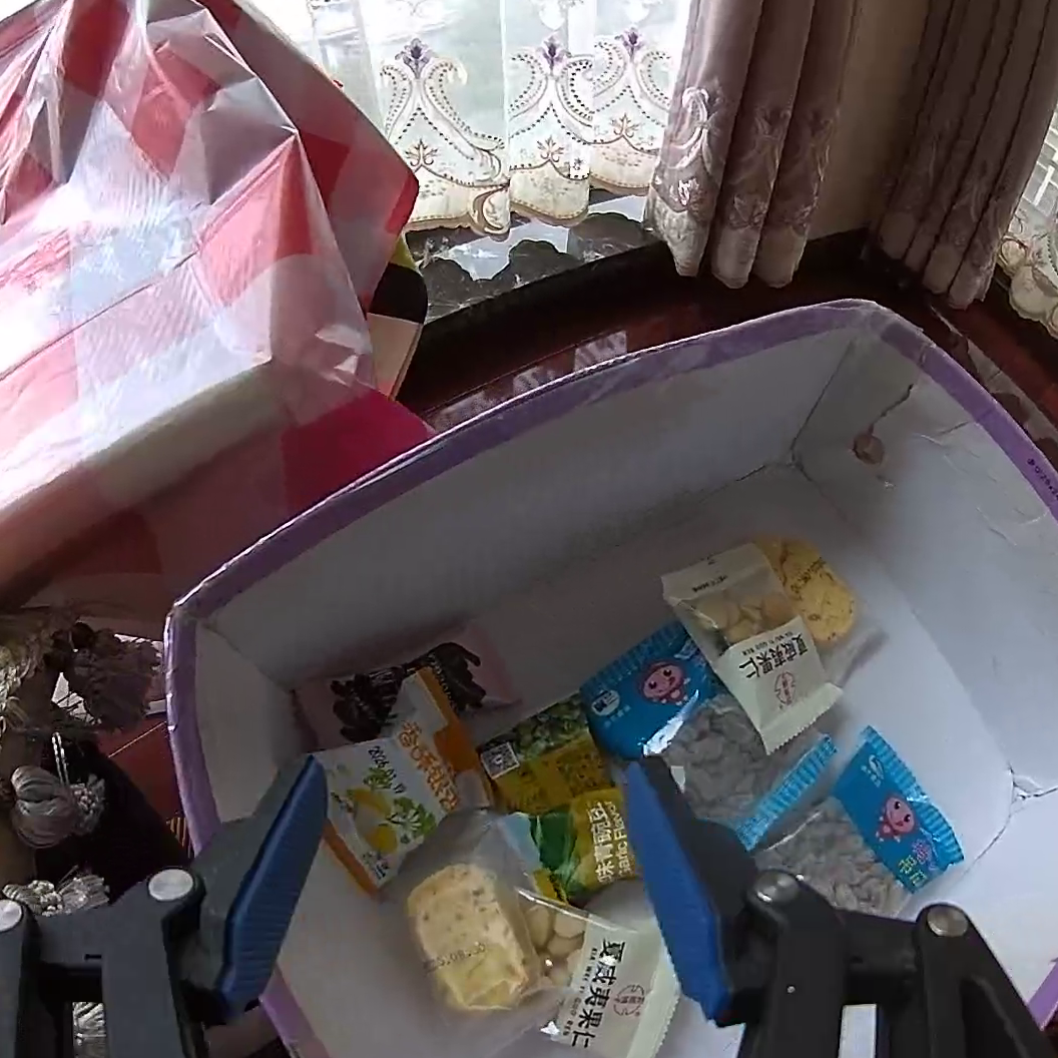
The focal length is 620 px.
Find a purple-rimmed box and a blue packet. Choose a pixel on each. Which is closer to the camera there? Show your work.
Purple-rimmed box: pixel (954, 488), depth ≈ 21.3 cm
Blue packet: pixel (642, 695), depth ≈ 23.7 cm
Depths: 21.3 < 23.7
Closer: purple-rimmed box
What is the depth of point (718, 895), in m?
0.073
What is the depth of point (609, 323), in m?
1.033
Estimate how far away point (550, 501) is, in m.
0.232
